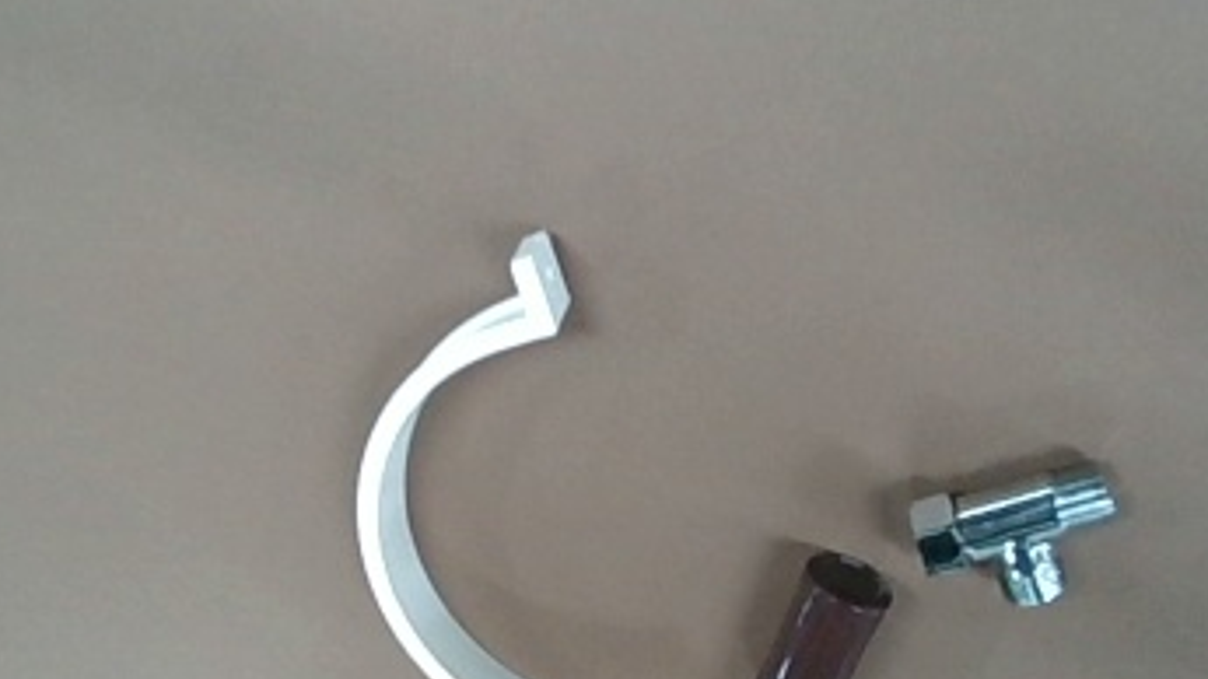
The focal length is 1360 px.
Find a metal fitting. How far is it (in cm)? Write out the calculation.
Pixel: (1010, 530)
Endpoints: (1007, 486), (1032, 602)
Apparent size = √((1032 − 1007)² + (602 − 486)²) = 119 px
Actual size ≈ 3.7 cm
Depth = focal length × actual size ÷ apparent size = 1360 × 3.7 ÷ 119 = 42.3 cm
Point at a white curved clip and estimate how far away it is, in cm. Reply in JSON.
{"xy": [463, 670], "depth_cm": 47.0}
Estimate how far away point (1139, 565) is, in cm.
42.1
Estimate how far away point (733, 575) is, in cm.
45.2
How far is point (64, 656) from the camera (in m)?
0.53
